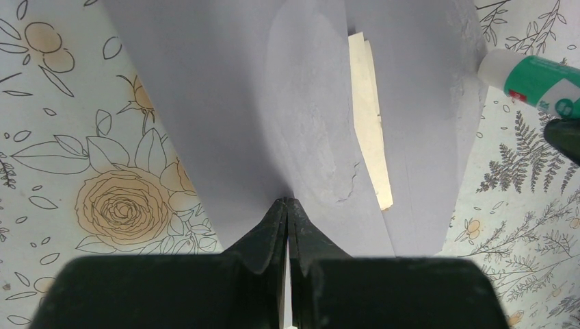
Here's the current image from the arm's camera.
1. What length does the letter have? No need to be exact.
9 centimetres
